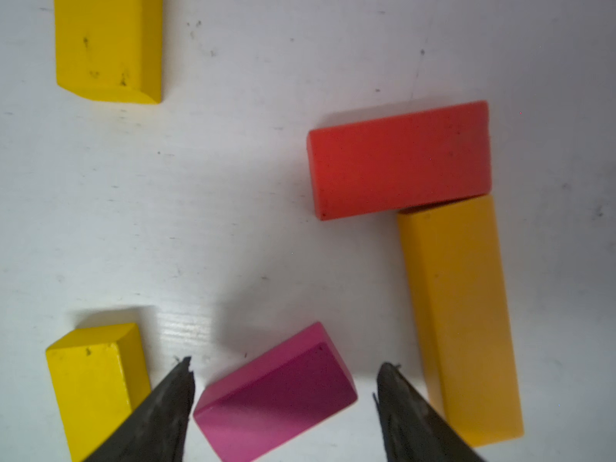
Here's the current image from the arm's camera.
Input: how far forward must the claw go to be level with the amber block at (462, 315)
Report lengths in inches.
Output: approximately 0.4 inches
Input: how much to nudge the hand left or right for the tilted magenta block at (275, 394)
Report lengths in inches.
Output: left 0.2 inches
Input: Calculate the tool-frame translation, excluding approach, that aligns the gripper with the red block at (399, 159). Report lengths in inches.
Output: right 1.4 inches, then up 2.7 inches
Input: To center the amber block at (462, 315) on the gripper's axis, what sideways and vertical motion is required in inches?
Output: right 2.5 inches, then up 0.7 inches
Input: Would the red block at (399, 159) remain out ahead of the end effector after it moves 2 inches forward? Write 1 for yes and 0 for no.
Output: 0
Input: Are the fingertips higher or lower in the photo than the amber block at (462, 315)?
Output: lower
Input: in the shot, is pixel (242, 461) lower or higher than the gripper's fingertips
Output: lower
